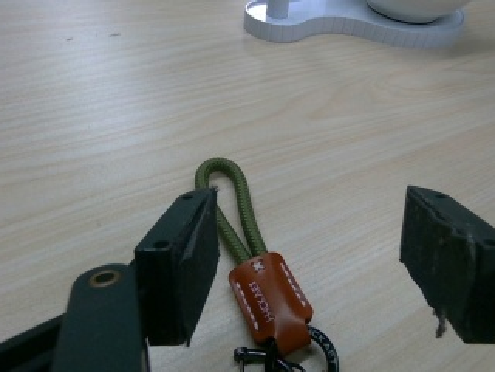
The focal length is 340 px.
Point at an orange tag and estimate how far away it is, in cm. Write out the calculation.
Pixel: (276, 309)
Endpoints: (250, 259), (295, 349)
Size in pixels = sqrt((295 - 250)**2 + (349 - 259)**2) = 101 px
True size ~ 3.8 cm
Distance = focal length * true size / size in pixels = 340 * 3.8 / 101 = 12.8 cm
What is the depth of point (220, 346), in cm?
12.6
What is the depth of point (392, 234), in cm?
17.2
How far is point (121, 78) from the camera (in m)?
0.228
